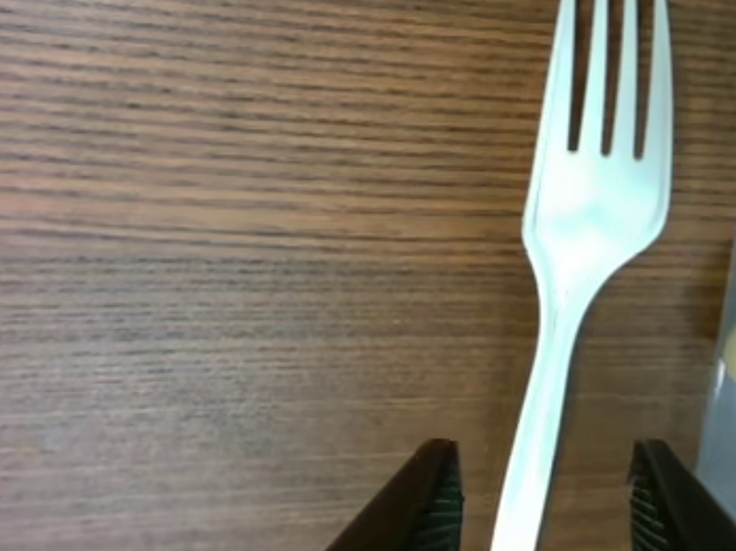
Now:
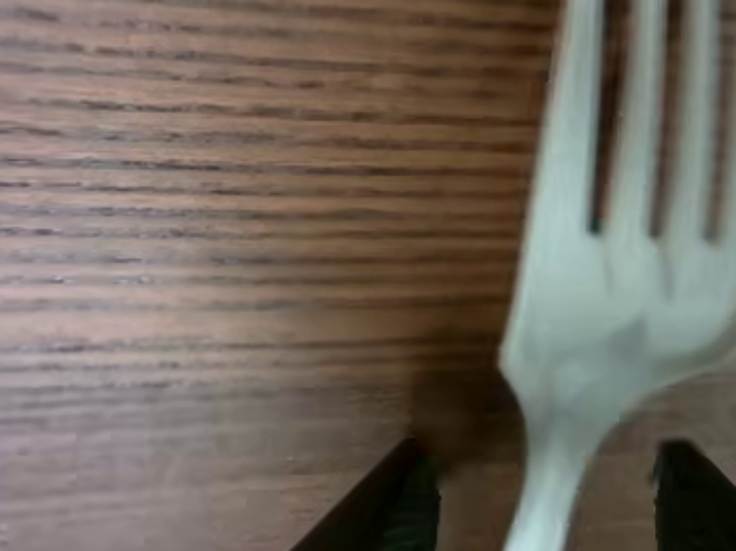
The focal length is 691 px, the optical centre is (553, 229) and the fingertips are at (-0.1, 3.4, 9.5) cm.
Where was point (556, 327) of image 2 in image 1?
[554, 219]
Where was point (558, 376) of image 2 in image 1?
[558, 257]
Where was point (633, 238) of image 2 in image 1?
[595, 156]
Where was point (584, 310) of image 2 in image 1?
[570, 205]
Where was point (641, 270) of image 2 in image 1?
[601, 177]
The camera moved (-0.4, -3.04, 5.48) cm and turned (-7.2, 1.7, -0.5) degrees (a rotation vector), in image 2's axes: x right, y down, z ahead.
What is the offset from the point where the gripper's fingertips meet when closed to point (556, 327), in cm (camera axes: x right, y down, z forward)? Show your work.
In image 1: (554, 219)
Lens distortion: small
Corrected for the turn = (554, 219) rotated by (7.2, -1.7, 0.5) degrees = (534, 131)
Parallax in y = 131 − 327 = -196 px
Pixels from centre = 131 − 229 = -98 px
Depth = (focal length × move down − pixels from centre × move ahead) ÷ parallax = (691 × (-3.04) − (-98) × 5.48) ÷ (-196) = (-2100.64 − (-537.04)) ÷ (-196) = -1563.6 ÷ (-196) = 8.0 cm
Right of the camera = (x − centre x) × depth ÷ focal length = (556 − 553) × 8.0 ÷ 691 = 0.0 cm
Down from the camera = (y − centre y) × depth ÷ focal length = (327 − 229) × 8.0 ÷ 691 = 1.1 cm
Offset = (right, down, depth) − fingertips = (0.0, 1.1, 8.0) − (-0.1, 3.4, 9.5) = (0.1, -2.3, -1.5) cm
Between the fingers? no
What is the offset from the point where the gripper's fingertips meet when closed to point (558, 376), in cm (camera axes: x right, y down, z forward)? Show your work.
In image 1: (558, 257)
Lens distortion: small
Corrected for the turn = (558, 257) rotated by (7.2, -1.7, 0.5) degrees = (538, 170)
Parallax in y = 170 − 376 = -206 px
Pixels from centre = 170 − 229 = -59 px
Depth = (focal length × move down − pixels from centre × move ahead) ÷ parallax = (691 × (-3.04) − (-59) × 5.48) ÷ (-206) = (-2100.64 − (-323.32)) ÷ (-206) = -1777.32 ÷ (-206) = 8.6 cm
Right of the camera = (x − centre x) × depth ÷ focal length = (558 − 553) × 8.6 ÷ 691 = 0.1 cm
Down from the camera = (y − centre y) × depth ÷ focal length = (376 − 229) × 8.6 ÷ 691 = 1.8 cm
Offset = (right, down, depth) − fingertips = (0.1, 1.8, 8.6) − (-0.1, 3.4, 9.5) = (0.2, -1.6, -0.9) cm
Between the fingers? maybe
